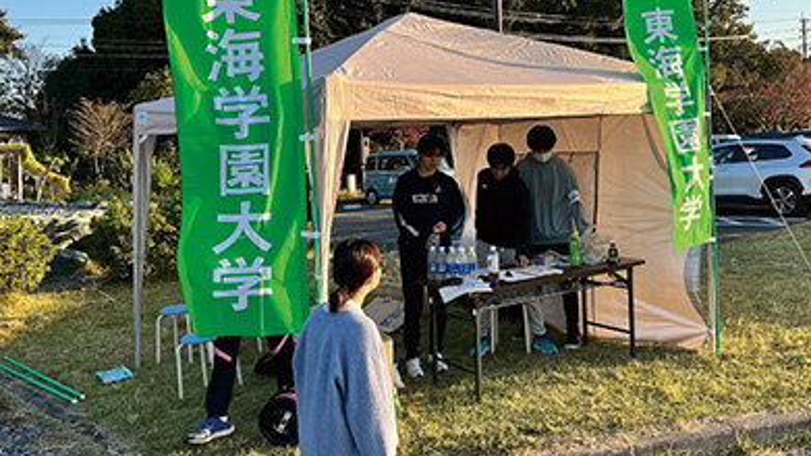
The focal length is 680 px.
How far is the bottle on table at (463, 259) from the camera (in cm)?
460.2
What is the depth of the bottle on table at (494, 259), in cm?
457.0
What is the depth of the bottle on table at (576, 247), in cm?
501.2
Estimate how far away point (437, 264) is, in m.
4.64
